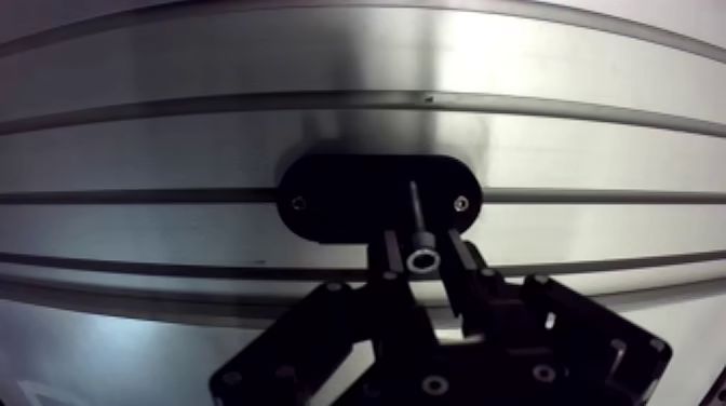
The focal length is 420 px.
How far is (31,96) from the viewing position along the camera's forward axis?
18.9cm

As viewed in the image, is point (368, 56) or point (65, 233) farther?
point (65, 233)

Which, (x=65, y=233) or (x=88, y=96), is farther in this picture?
(x=65, y=233)

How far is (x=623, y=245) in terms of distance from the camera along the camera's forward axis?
227 millimetres

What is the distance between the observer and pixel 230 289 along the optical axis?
9.60 inches

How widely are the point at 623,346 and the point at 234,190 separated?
19.2cm

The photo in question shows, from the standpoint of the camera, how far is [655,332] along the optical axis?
0.25 m

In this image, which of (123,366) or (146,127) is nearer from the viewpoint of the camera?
(146,127)

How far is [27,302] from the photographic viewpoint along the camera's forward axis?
0.24m

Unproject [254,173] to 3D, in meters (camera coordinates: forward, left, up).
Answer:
(0.210, 0.048, 0.017)

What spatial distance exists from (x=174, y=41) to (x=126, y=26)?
3.0 centimetres

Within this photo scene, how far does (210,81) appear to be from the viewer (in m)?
0.19

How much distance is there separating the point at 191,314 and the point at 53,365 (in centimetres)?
16.9

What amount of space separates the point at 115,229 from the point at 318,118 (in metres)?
0.14

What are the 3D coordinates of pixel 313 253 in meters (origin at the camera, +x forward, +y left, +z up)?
(0.230, 0.019, -0.026)

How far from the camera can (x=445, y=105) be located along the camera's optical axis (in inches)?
7.74

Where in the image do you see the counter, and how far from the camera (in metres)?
(561, 140), 0.200 metres

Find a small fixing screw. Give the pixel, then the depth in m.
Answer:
(461, 202), 0.206 m

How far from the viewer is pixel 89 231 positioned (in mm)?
227

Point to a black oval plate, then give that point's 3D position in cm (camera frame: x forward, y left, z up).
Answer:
(346, 205), at (20.5, 0.1, 0.1)
